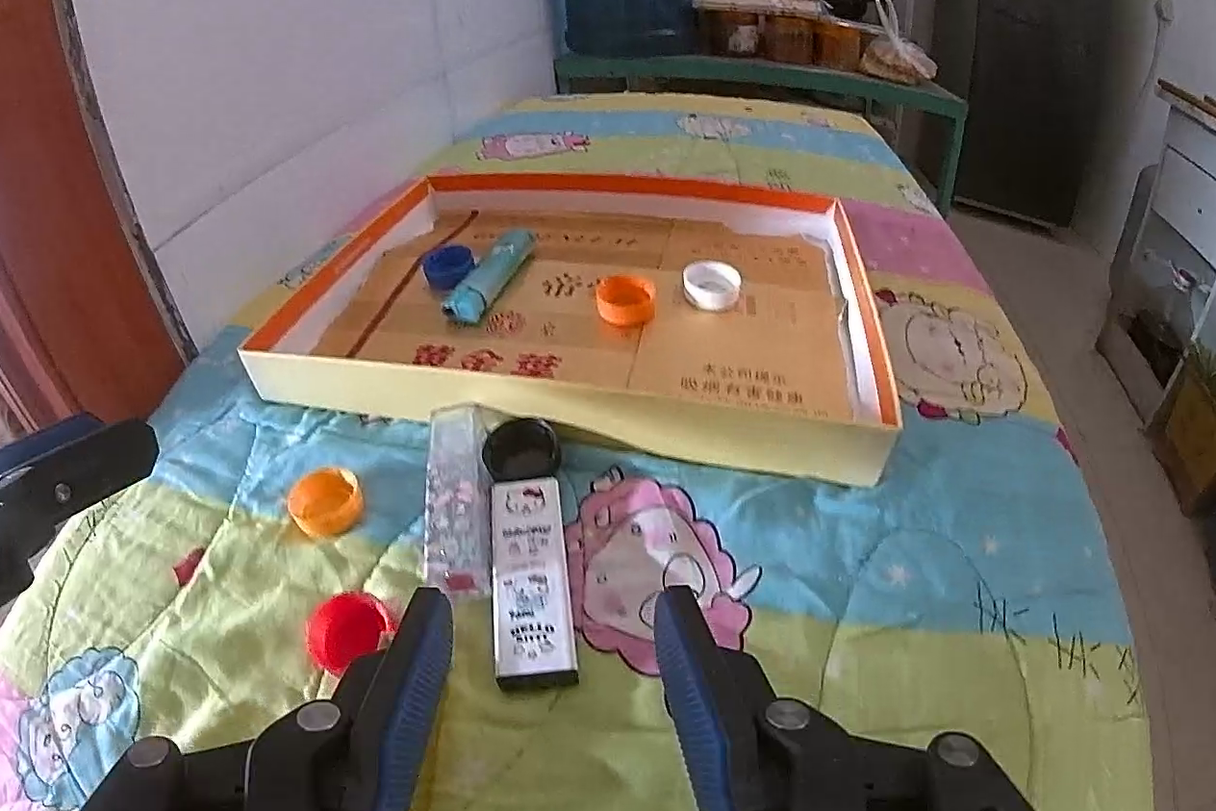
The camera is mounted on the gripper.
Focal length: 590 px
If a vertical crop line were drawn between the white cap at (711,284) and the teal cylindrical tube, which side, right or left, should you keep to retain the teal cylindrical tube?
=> left
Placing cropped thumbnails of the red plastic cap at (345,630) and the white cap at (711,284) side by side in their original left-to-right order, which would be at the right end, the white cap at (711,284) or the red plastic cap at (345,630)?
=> the white cap
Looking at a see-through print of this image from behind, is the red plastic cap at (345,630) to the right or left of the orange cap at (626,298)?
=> right
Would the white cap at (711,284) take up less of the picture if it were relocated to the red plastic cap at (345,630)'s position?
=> no
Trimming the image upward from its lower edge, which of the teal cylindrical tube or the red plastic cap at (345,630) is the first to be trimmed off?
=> the red plastic cap
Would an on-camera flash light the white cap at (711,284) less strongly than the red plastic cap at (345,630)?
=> yes
